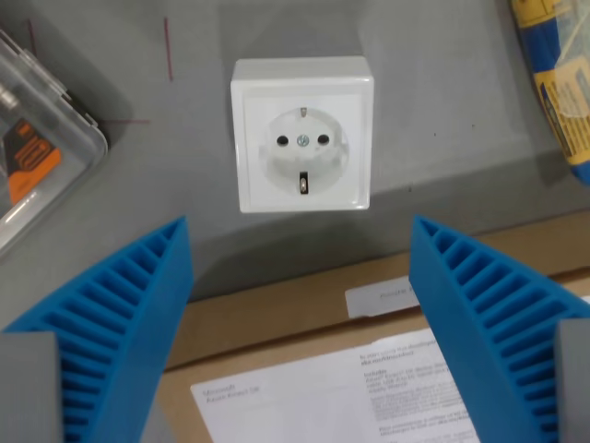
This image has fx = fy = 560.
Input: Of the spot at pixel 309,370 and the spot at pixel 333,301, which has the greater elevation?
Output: It's the spot at pixel 309,370.
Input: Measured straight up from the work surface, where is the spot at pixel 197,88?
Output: Its height is 0.0 cm.
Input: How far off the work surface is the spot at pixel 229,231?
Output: Its height is 0.0 cm.
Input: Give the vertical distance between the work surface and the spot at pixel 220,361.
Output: Its height is 6.2 cm.
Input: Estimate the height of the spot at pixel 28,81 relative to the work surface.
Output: Its height is 1.7 cm.
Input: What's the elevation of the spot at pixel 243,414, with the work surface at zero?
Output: It's 6.4 cm up.
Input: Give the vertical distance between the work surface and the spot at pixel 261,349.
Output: Its height is 6.1 cm.
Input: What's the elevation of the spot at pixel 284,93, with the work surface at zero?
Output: Its height is 4.9 cm.
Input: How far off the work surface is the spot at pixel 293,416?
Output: Its height is 6.4 cm.
